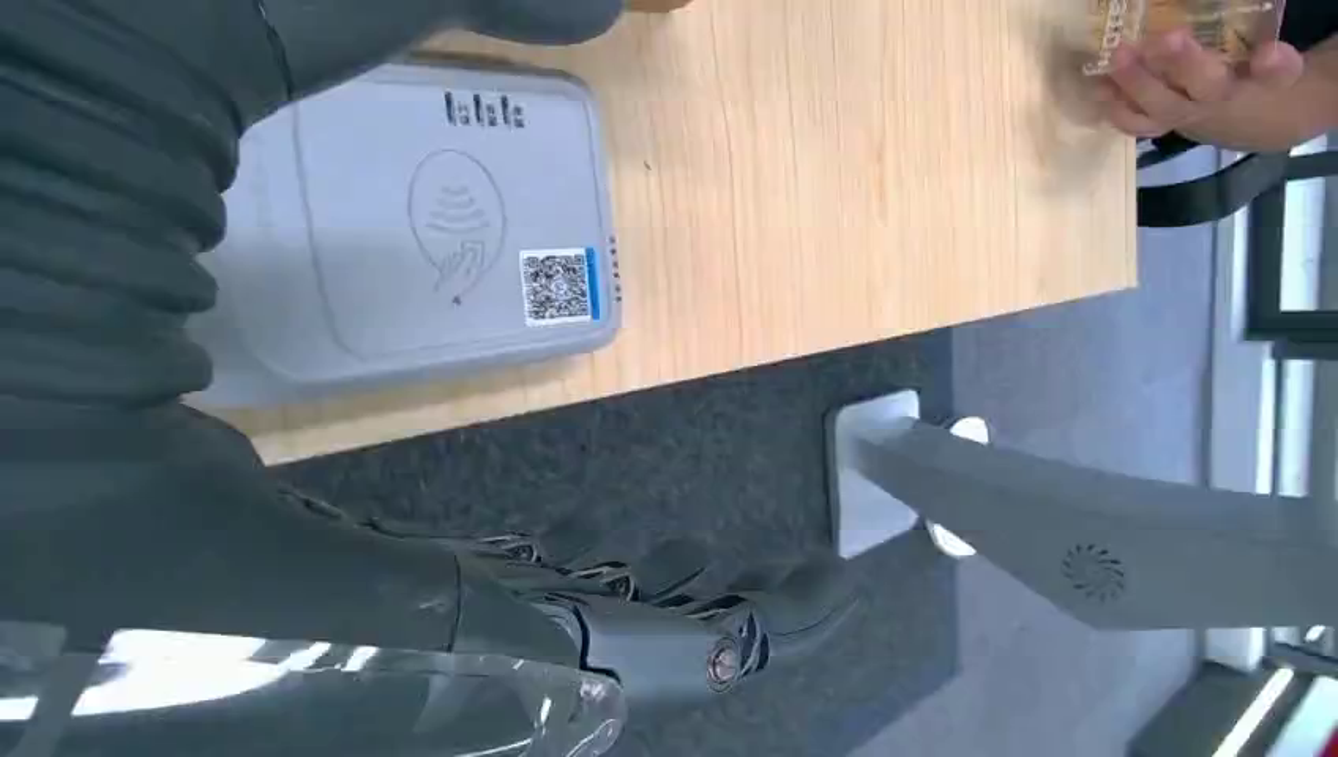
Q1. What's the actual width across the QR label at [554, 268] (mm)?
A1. About 21 millimetres

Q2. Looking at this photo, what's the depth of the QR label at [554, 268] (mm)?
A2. About 203 millimetres

